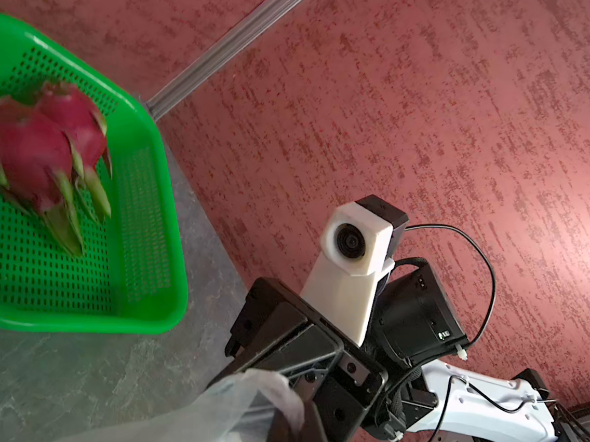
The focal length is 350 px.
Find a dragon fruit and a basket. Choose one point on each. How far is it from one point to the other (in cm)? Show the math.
Dragon fruit: pixel (19, 142), depth ≈ 37.9 cm
Basket: pixel (9, 282), depth ≈ 38.1 cm
Difference in the image plane ≈ 14.4 cm
Depth difference = 38.1 - 37.9 = 0.2 cm
Distance = √(difference in the image plane² + depth difference²) = √(14.4² + 0.2²) = 14.4 cm
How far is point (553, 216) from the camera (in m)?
0.691
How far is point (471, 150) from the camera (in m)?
0.707
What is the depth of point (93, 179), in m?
0.481
